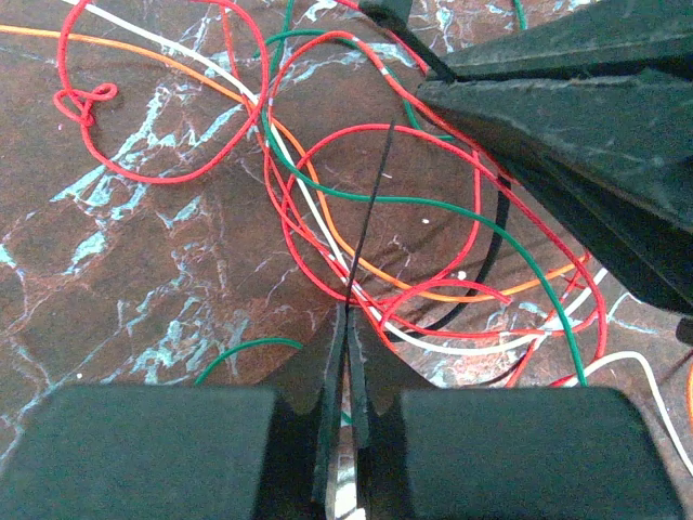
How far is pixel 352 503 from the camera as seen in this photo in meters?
0.147

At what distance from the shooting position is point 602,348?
162 millimetres

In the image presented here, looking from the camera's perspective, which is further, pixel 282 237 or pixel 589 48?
pixel 282 237

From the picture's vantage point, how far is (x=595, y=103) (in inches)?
2.46

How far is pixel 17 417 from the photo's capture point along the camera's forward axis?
0.447ft

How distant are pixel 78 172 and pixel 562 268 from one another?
18.1cm

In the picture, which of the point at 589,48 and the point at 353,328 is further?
the point at 353,328

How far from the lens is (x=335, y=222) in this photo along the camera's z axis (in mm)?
156

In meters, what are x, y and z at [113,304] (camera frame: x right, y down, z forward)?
(-0.080, 0.015, 0.143)

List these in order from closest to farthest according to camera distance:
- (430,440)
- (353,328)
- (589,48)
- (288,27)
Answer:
(430,440) → (589,48) → (353,328) → (288,27)

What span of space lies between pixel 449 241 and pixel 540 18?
0.339 feet

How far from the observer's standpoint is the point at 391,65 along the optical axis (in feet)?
0.540

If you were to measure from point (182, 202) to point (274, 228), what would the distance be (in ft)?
0.110

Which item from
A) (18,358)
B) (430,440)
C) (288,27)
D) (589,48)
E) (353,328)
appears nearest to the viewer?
(430,440)

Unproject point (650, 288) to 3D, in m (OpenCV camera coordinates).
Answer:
(0.068, 0.006, 0.095)

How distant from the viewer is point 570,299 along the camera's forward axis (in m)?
0.164

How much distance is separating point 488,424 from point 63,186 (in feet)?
0.530

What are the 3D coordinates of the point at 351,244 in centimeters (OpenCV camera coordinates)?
(0.1, -0.6, 15.6)

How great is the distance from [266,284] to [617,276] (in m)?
0.106

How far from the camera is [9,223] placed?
5.57 inches

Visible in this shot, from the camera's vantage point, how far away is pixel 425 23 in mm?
168

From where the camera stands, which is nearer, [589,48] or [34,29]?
[589,48]

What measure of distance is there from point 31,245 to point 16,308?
0.070 ft
